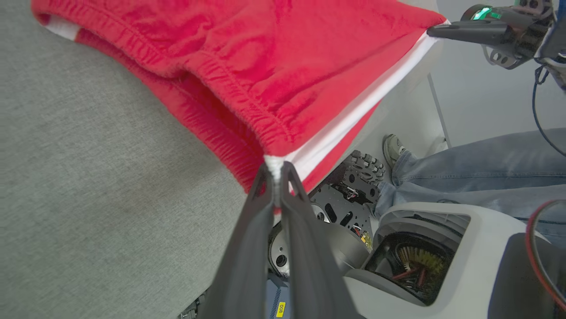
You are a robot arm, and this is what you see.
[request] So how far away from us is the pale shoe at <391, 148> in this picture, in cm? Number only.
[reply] 93.7
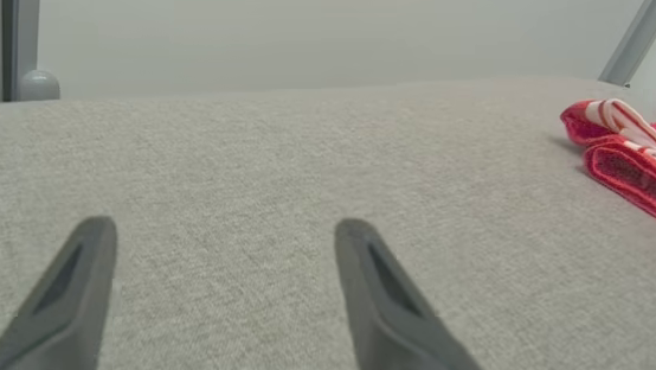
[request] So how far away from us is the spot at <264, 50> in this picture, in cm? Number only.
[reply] 70.0
